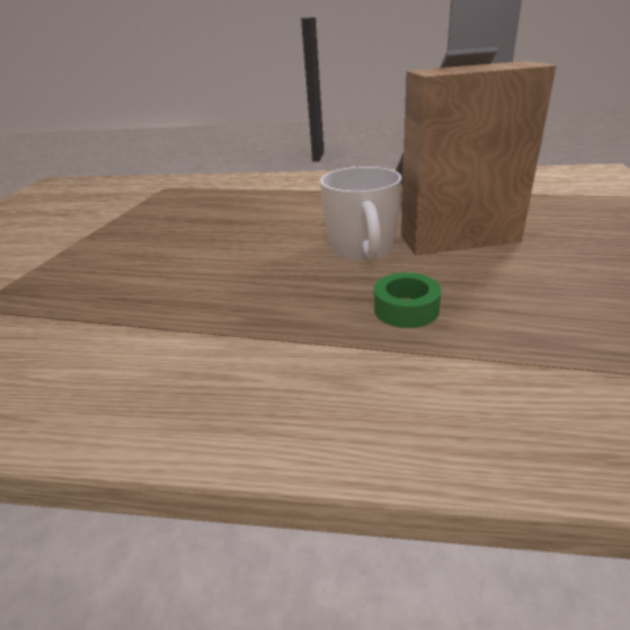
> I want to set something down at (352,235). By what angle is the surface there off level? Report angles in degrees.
83
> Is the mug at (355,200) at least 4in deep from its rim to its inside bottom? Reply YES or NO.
NO
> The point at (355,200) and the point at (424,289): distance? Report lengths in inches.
4
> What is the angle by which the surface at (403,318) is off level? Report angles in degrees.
90
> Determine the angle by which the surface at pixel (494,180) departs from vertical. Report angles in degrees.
0
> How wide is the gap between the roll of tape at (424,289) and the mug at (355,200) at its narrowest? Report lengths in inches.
1
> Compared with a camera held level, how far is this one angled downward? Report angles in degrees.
34
